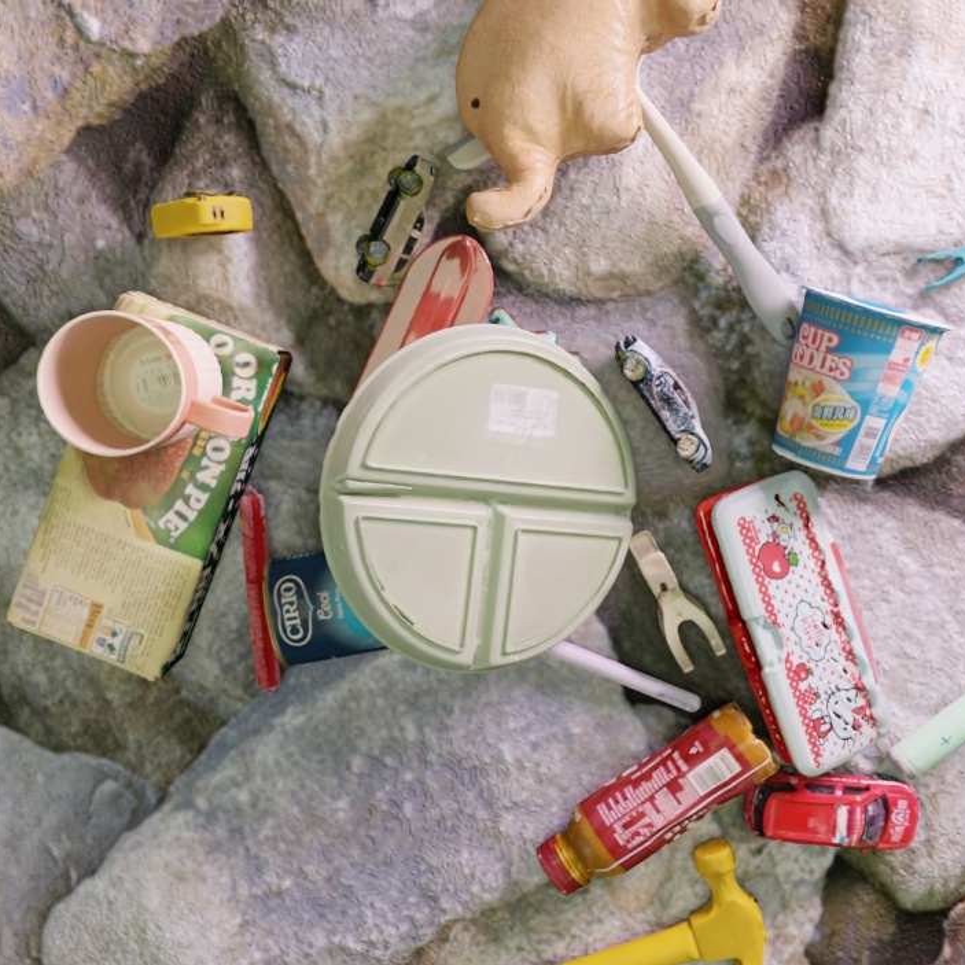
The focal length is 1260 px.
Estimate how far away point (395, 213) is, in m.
0.823
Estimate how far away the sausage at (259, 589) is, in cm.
87.5
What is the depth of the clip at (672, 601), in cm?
87.0
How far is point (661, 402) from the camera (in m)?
0.830
